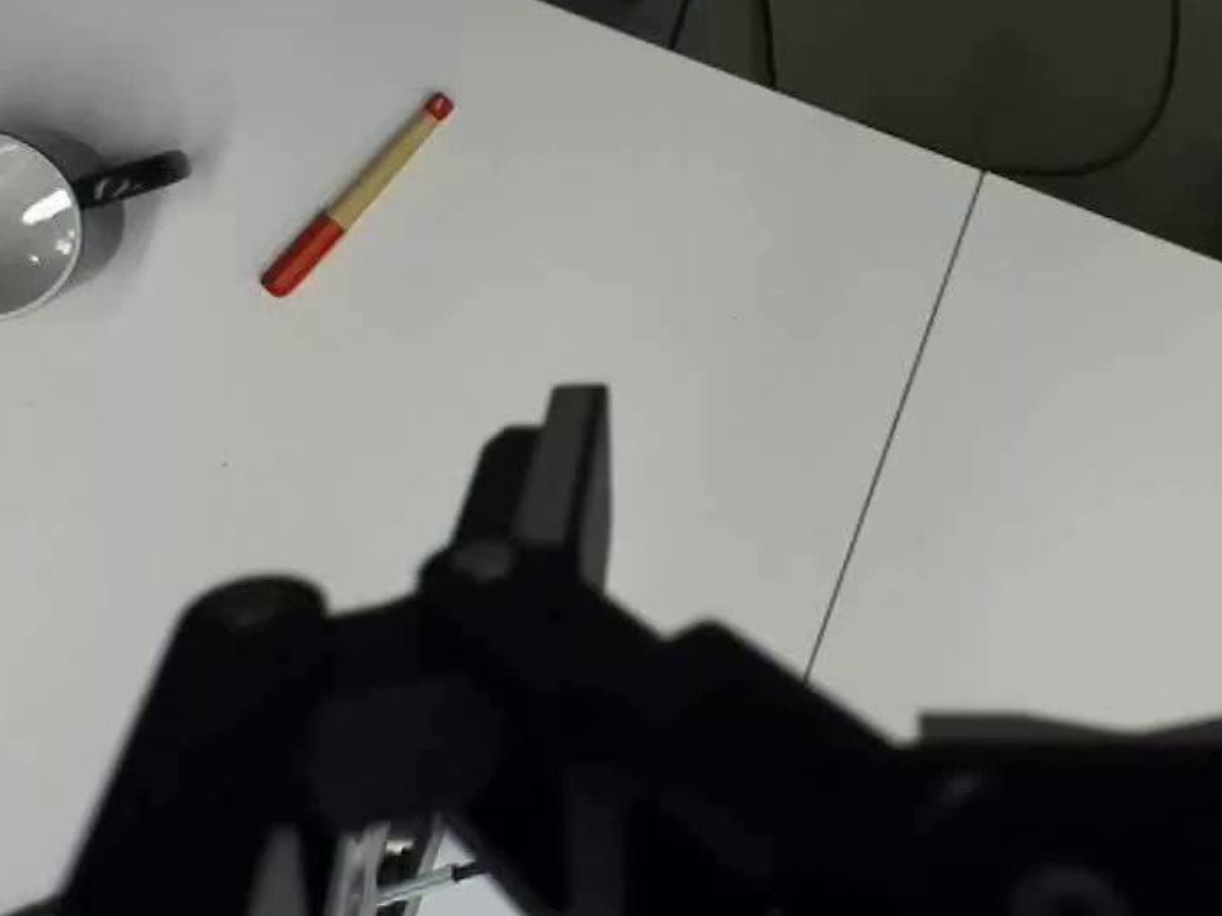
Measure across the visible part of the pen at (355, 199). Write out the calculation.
Actual size: about 13.2 cm
Opposite edges: (267, 292), (450, 100)
Size in the image = sqrt((450 - 267)^2 + (292 - 100)^2) = 265 px
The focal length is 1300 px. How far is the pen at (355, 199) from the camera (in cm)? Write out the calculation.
Distance from the camera = focal length * actual size / size in the image = 1300 * 13.2 / 265 = 64.8 cm
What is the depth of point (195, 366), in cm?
65.8
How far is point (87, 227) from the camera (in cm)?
59.2
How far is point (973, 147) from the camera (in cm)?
152.5
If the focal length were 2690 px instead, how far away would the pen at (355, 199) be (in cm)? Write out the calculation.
Distance from the camera = focal length * actual size / size in the image = 2690 * 13.2 / 265 = 134.0 cm
